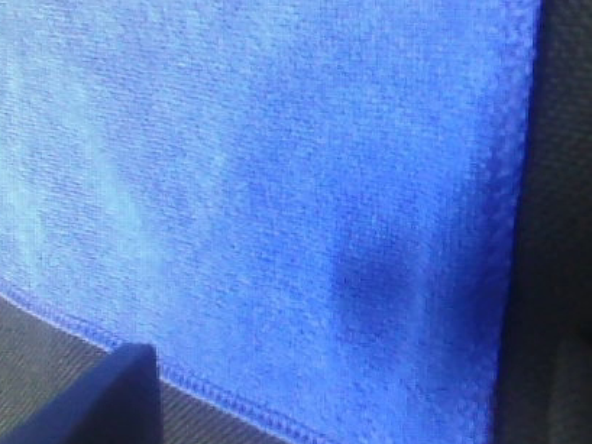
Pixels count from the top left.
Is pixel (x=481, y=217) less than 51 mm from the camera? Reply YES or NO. NO
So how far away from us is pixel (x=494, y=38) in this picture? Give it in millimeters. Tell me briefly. The z-distance from the camera to pixel (x=494, y=38) is 111 mm.
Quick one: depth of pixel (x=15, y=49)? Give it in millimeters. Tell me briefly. Seen from the camera, pixel (x=15, y=49) lies at a depth of 184 mm.
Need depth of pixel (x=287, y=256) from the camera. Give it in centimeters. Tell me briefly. Pixel (x=287, y=256) appears at a camera distance of 14.8 cm.
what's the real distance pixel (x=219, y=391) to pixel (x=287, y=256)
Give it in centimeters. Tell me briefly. distance from pixel (x=219, y=391) to pixel (x=287, y=256) is roughly 4.4 cm
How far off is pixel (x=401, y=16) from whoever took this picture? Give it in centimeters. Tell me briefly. In this image, the depth of pixel (x=401, y=16) is roughly 11.9 cm.
